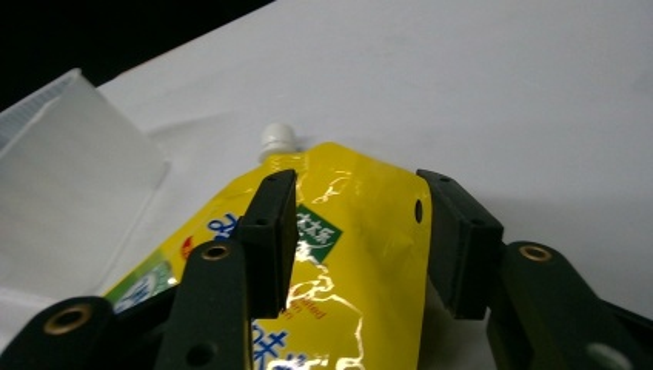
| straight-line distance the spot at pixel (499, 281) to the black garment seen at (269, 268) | black garment not visible |
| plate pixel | no plate in view |
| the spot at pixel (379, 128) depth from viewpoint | 18.5 cm |
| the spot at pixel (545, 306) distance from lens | 5.5 cm |
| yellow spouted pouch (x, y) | (339, 270) |
